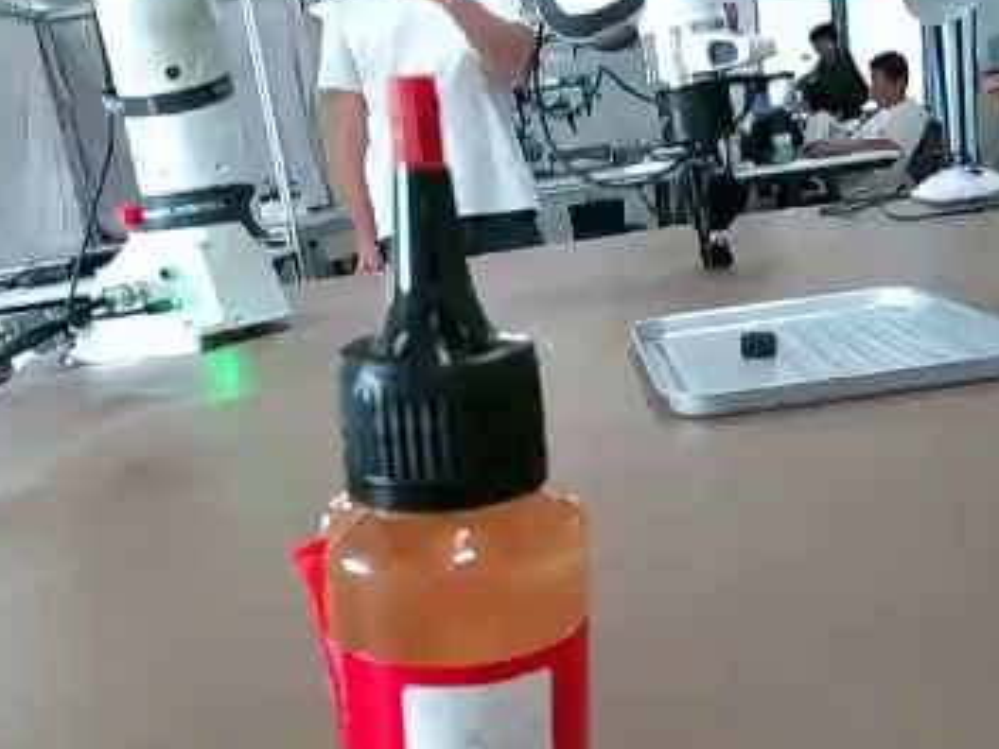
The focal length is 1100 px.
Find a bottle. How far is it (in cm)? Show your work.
Position in the image: (452, 560)
Edges: (322, 617), (586, 614)
Span in pixels = √((586 - 322)² + (617 - 614)²) = 264 px
Physical span ≈ 2.9 cm
Distance from the camera = focal length × physical span / span in pixels = 1100 × 2.9 / 264 = 12.1 cm
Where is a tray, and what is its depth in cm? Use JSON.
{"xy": [855, 344], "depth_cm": 64.9}
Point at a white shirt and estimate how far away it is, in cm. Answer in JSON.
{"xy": [390, 32], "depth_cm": 237.1}
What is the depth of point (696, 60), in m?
0.953
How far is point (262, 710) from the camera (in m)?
0.300
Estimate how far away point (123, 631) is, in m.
0.374
